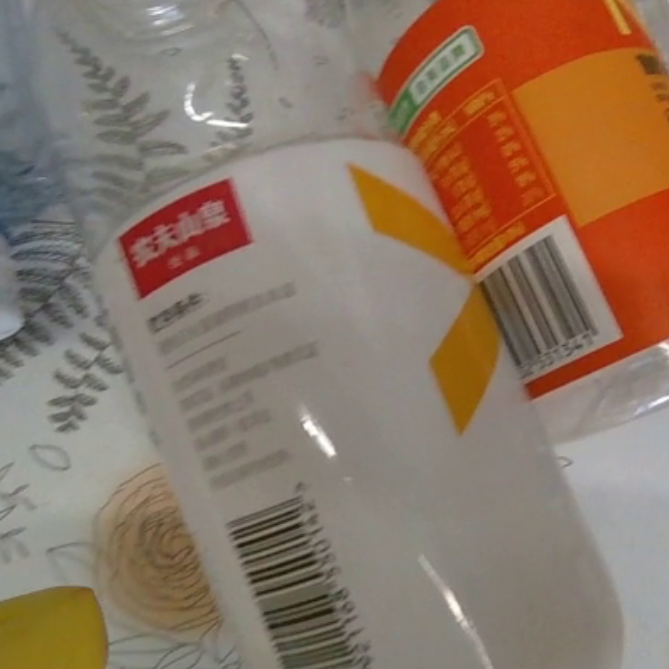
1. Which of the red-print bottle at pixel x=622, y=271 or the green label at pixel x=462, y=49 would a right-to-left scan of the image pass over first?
the red-print bottle
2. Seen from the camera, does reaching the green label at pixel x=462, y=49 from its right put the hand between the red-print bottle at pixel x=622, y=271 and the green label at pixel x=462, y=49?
yes
